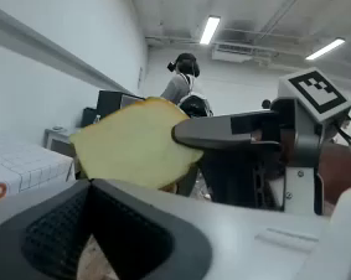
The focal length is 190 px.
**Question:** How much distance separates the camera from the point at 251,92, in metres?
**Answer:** About 5.210 m.

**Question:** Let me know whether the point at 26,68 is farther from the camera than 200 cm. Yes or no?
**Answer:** No

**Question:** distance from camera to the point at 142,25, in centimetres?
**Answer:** The camera is 365.8 cm from the point at 142,25.

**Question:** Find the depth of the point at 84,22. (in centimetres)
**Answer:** Around 133.9 cm.

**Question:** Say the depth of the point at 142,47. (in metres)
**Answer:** About 3.914 m from the camera.

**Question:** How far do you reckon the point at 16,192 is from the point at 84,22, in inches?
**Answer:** 61.2 in or so.

